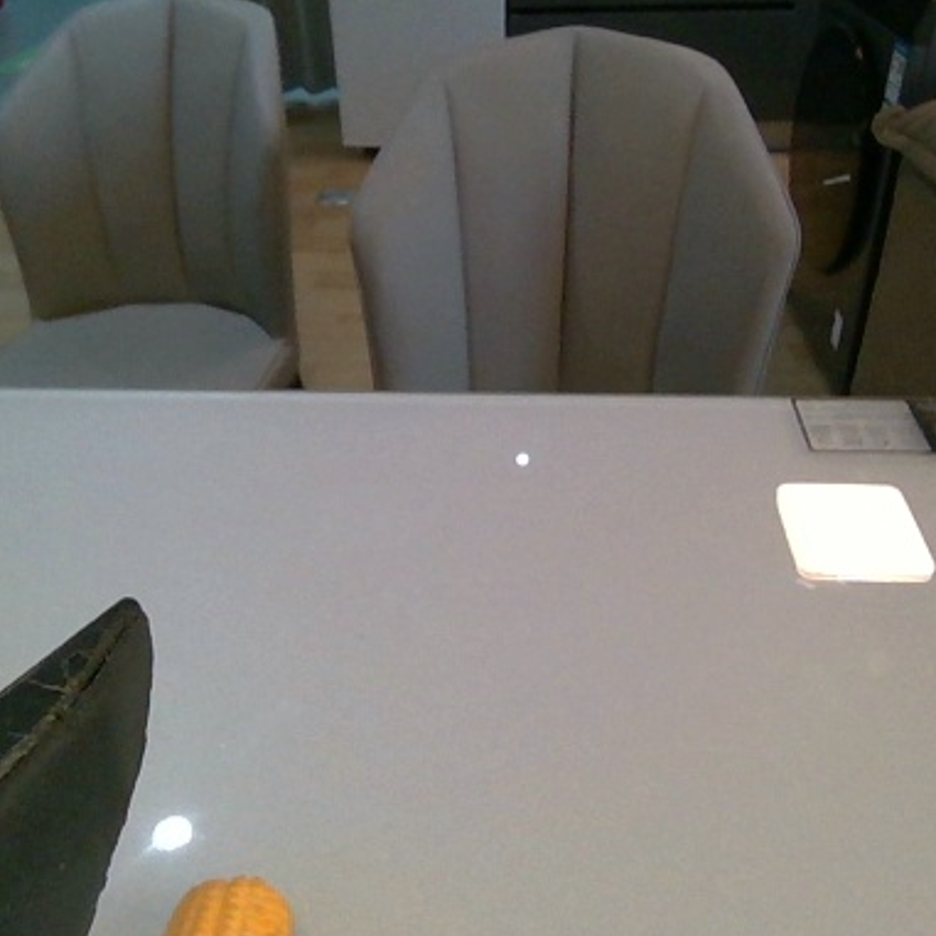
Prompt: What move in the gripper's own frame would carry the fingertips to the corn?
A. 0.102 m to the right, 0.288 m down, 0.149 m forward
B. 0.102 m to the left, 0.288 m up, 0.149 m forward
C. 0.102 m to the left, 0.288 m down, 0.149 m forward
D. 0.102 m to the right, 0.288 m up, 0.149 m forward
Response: C.

